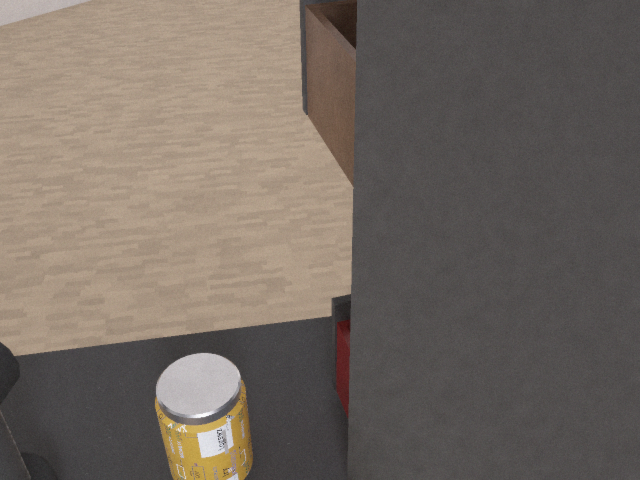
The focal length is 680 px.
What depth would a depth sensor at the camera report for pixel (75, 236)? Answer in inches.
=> ~86.1 inches.
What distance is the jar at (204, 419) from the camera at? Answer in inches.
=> ~25.0 inches.
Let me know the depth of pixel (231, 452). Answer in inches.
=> ~26.6 inches.
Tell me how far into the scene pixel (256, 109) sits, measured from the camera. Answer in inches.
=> ~114.0 inches.
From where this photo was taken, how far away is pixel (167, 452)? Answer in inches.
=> ~27.1 inches.
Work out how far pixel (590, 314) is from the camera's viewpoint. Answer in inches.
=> ~9.6 inches.
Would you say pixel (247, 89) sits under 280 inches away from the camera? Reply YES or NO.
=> YES.
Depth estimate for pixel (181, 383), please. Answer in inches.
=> ~26.1 inches.
